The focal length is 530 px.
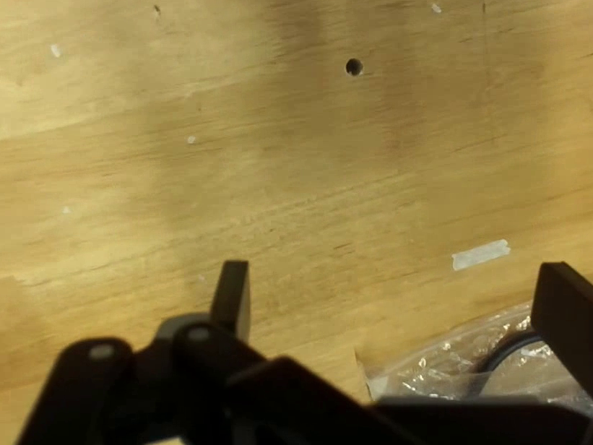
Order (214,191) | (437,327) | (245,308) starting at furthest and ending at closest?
(437,327) > (214,191) > (245,308)

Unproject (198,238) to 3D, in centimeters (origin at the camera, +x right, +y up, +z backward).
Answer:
(-6.1, -1.0, -33.1)

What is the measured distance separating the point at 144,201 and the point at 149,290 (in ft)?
0.197

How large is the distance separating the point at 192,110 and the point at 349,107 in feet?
0.301

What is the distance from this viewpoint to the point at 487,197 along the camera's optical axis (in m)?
0.344

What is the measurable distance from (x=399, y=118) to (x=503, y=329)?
0.574 ft

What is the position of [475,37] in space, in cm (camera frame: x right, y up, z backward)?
(10.4, 10.8, -31.1)

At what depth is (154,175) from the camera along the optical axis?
1.033ft

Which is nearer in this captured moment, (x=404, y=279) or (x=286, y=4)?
(x=286, y=4)

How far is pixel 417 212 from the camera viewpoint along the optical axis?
0.342 meters

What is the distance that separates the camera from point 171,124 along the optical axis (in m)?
0.306

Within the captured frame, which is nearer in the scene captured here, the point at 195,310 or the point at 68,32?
the point at 68,32

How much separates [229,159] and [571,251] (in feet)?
0.794

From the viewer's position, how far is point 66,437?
84mm

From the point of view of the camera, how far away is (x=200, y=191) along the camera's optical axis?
321 mm

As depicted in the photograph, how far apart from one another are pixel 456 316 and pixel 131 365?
0.306 metres

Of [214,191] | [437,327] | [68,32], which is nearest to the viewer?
[68,32]

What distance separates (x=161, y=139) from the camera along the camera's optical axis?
12.15 inches

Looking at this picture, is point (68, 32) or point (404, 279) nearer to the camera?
point (68, 32)

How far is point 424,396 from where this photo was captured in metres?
0.391

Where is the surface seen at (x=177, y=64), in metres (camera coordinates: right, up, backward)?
(-0.066, 0.087, -0.296)

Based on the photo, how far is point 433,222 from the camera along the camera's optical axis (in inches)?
13.59
